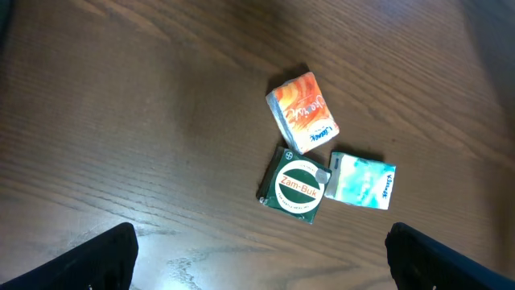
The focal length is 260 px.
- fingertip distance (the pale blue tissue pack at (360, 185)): 22.3 cm.
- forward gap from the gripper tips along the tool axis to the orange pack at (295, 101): 18.8 cm.
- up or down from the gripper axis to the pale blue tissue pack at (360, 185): Down.
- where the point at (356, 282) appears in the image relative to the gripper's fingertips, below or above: Below.
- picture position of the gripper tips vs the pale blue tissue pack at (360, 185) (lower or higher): Lower.
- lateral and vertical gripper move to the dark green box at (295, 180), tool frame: 3.8 cm right, 8.1 cm down.
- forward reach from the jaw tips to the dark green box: 15.9 cm.
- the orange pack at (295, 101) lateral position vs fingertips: 3.7 cm right.
